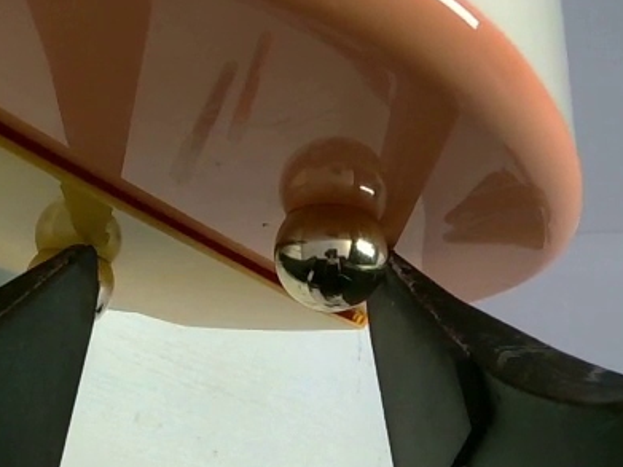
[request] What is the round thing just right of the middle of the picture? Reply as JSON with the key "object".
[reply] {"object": "shiny gold-coloured metal ball"}
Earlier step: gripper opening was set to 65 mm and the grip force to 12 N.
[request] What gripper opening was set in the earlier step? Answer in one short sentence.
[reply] The gripper opening was set to 65 mm.
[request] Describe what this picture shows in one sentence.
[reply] A close-up from a gripper camera shows dark grey fingers and shiny gold-coloured balls next to a large, glossy, peach-orange object with a rounded edge.
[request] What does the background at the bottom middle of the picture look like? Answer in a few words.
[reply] A plain, whitish surface
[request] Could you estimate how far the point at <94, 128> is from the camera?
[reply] 10.4 centimeters
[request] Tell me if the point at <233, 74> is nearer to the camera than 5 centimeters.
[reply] no
